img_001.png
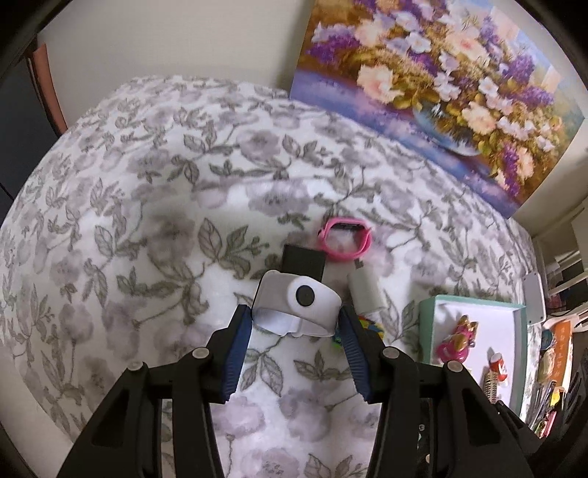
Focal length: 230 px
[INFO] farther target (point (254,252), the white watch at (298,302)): point (254,252)
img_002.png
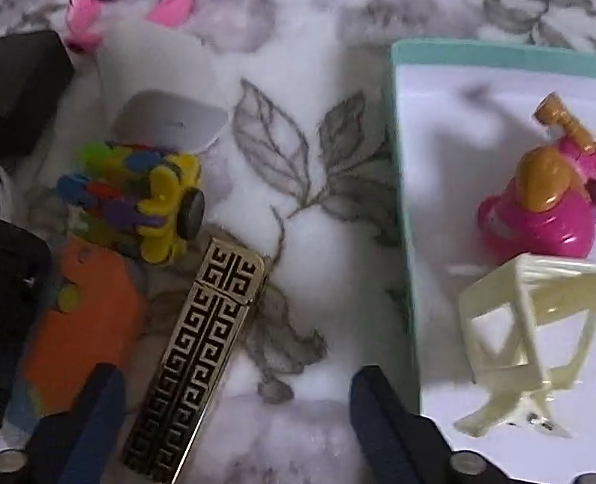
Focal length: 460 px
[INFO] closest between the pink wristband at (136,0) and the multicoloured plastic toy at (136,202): the multicoloured plastic toy
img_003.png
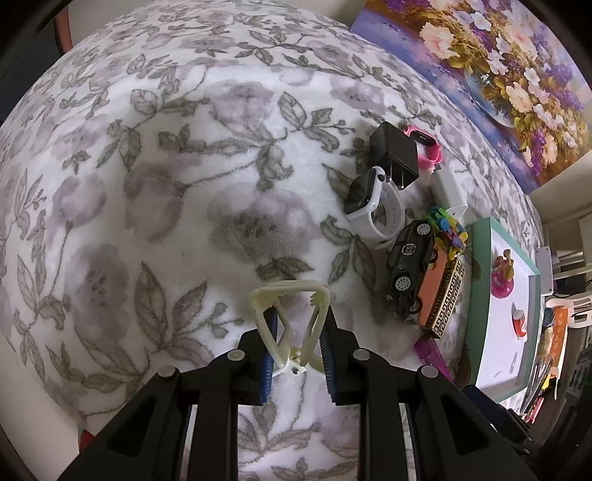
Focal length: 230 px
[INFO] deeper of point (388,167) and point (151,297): point (388,167)
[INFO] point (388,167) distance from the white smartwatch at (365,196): 4.2 centimeters
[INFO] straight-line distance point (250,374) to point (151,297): 9.0 centimeters
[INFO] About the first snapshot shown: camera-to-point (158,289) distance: 19.8 centimeters
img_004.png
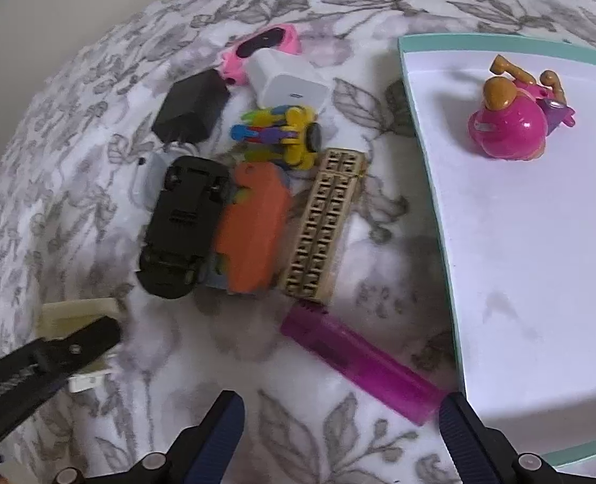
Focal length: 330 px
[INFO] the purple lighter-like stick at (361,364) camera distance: 13.1 centimeters
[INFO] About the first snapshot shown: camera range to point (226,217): 24.3 centimeters
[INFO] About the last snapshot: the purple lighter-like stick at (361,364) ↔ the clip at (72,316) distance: 15.7 centimeters
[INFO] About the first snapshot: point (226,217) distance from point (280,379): 17.8 centimeters
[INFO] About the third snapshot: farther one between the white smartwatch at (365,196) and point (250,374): the white smartwatch at (365,196)
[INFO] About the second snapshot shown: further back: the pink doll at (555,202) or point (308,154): point (308,154)
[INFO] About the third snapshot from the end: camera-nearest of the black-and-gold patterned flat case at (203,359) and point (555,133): the black-and-gold patterned flat case at (203,359)
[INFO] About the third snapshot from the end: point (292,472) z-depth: 13.6 centimeters
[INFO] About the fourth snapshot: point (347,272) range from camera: 15.7 centimeters
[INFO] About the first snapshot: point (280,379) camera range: 18.7 centimeters
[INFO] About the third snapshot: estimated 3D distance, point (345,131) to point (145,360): 24.6 centimeters
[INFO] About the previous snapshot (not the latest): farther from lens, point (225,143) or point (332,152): point (332,152)
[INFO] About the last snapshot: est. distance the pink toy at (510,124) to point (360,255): 9.9 centimeters
